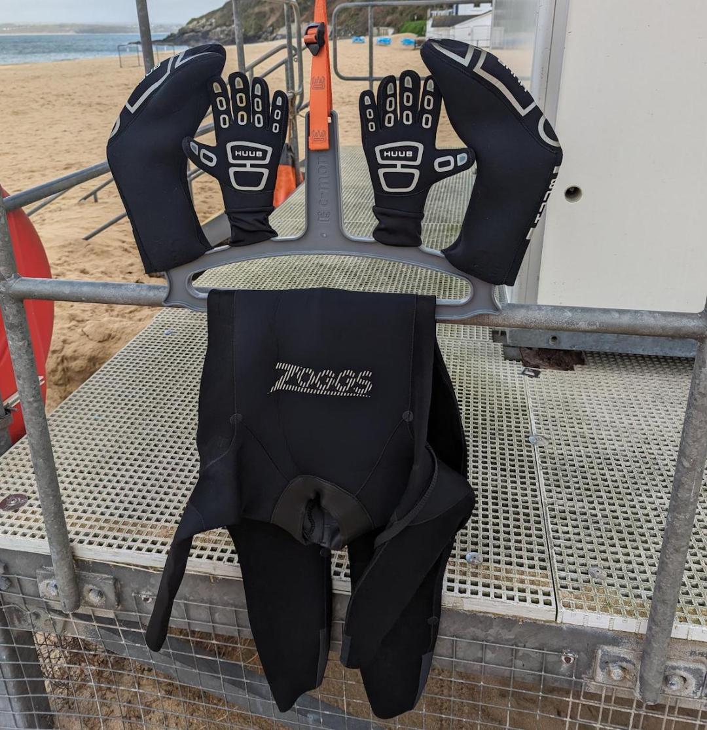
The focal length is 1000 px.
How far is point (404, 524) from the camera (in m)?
1.548
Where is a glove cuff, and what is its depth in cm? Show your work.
Position in the image: (397, 227)
Edges: (378, 222), (421, 234)
Span in the image = sqrt((421 - 378)**2 + (234 - 222)**2) = 45 px
True span ~ 6.4 cm
Depth = focal length * true span / span in the image = 1000 * 6.4 / 45 = 142.2 cm
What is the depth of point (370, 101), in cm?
137.3
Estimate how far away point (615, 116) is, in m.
2.083
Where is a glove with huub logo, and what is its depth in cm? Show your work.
Position in the image: (404, 154)
Edges: (404, 245), (406, 71)
Span in the image = sqrt((406 - 404)**2 + (245 - 71)**2) = 174 px
True span ~ 24.0 cm
Depth = focal length * true span / span in the image = 1000 * 24.0 / 174 = 137.9 cm
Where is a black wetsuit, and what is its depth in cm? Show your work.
Position in the image: (330, 482)
Edges: (312, 289), (380, 715)
Span in the image = sqrt((380 - 312)**2 + (715 - 289)**2) = 431 px
True span ~ 68.8 cm
Depth = focal length * true span / span in the image = 1000 * 68.8 / 431 = 159.6 cm
